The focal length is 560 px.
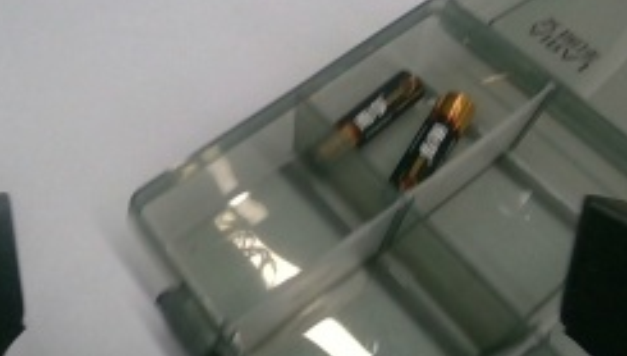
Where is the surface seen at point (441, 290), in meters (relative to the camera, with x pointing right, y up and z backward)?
(0.041, -0.037, -0.187)

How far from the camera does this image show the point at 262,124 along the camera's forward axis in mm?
178

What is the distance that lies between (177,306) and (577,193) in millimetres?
147

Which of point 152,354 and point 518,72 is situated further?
point 518,72

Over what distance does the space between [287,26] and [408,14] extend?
65 mm

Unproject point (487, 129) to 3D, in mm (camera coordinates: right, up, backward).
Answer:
(62, 18, -214)

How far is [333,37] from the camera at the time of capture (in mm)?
243

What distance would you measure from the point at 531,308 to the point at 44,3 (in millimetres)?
236

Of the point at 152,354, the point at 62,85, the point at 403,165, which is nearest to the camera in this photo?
the point at 152,354

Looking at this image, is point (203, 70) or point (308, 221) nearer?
point (308, 221)

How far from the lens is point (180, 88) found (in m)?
0.23

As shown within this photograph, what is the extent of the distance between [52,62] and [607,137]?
21.0 centimetres

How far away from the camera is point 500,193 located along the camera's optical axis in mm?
210

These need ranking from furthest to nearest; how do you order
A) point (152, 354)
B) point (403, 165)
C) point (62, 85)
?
point (62, 85) > point (403, 165) > point (152, 354)

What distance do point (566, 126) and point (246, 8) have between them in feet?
0.45

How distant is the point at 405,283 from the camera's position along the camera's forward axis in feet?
0.63

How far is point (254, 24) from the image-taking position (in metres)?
0.24

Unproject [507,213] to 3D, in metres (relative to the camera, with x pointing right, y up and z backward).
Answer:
(0.068, -0.013, -0.207)

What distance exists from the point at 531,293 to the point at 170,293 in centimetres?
11.9

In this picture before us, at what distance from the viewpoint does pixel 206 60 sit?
0.23 meters

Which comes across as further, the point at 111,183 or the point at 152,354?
the point at 111,183

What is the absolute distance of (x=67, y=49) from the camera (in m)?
0.23

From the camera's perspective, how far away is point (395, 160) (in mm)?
213
